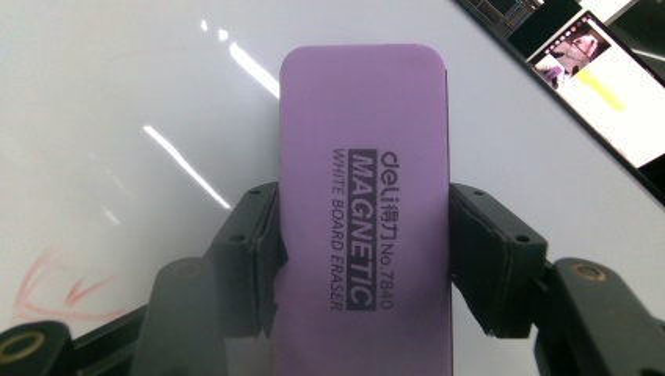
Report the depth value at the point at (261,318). 71 mm
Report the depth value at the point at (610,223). 129 mm
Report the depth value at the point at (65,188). 121 mm
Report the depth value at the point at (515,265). 66 mm
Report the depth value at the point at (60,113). 123 mm
